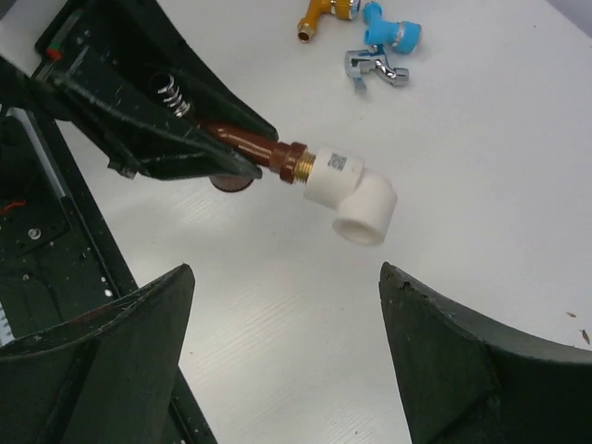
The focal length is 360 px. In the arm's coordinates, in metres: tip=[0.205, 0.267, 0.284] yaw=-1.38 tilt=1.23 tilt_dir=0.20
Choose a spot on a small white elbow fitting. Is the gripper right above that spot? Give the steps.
Small white elbow fitting: at (363, 196)
Going straight down, the gripper lands at: (293, 329)
Gap right in the image: about 0.043 m
Gap up in the image: about 0.059 m
Image right, in the arm's axes = (cos(yaw), sin(yaw)) = (cos(-1.38), sin(-1.38)) = (0.190, -0.982)
Image up, in the arm's axes = (-sin(yaw), cos(yaw)) = (0.982, 0.190)
Move = gap right * image right + gap up * image up = 0.043 * (0.190, -0.982) + 0.059 * (0.982, 0.190) = (0.066, -0.031) m
New position = tip + move = (0.205, 0.267) + (0.066, -0.031) = (0.271, 0.236) m
Distance to move = sqrt(0.066^2 + (-0.031)^2) = 0.073 m
Lined up (within 0.02 m)? 0.073 >= 0.02, so no
